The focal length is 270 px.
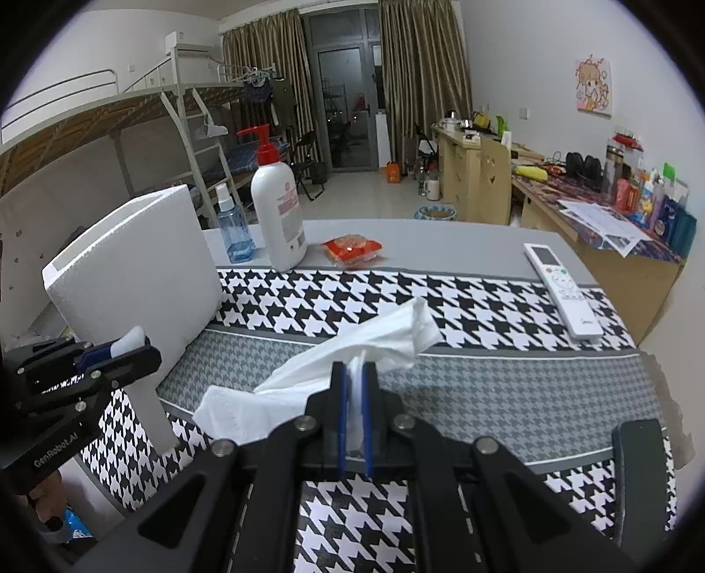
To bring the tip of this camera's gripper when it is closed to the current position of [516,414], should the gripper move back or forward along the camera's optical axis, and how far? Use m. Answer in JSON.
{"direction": "forward", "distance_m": 0.048}

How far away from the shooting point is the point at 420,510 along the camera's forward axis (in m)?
0.05

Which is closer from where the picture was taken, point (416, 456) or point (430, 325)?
point (416, 456)

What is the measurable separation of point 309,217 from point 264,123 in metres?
2.10

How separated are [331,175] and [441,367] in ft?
12.90

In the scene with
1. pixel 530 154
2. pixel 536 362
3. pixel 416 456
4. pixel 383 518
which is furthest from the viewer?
pixel 530 154

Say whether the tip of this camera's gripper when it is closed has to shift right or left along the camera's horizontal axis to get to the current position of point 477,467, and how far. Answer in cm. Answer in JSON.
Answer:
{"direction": "right", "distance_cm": 3.3}

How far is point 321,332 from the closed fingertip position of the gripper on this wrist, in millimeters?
149

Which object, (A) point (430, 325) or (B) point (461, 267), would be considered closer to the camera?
(A) point (430, 325)

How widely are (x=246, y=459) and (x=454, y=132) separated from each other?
255.2cm

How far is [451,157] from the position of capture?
201.4 cm

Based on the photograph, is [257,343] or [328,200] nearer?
[257,343]

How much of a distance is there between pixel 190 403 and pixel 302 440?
208 mm

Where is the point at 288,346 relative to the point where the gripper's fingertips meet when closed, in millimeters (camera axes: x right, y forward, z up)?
(-65, 134, -9)

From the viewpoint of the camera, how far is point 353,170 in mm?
3650

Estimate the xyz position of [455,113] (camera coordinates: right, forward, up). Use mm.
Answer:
(1240, 2525, 2254)

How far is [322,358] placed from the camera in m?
0.13

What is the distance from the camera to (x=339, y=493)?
0.15m

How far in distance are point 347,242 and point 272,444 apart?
319 millimetres

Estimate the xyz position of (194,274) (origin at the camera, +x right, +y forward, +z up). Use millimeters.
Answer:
(-174, 259, 28)

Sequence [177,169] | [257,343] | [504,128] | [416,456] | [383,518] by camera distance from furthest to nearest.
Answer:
1. [177,169]
2. [504,128]
3. [257,343]
4. [383,518]
5. [416,456]

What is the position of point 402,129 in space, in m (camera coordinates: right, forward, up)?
(0.643, 2.984, 2.234)

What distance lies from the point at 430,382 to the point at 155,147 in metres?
3.30

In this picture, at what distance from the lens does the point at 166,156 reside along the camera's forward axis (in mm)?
2163

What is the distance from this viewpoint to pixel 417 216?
163.2cm

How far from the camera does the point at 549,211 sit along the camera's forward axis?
52.4cm

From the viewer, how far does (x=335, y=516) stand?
0.14 meters
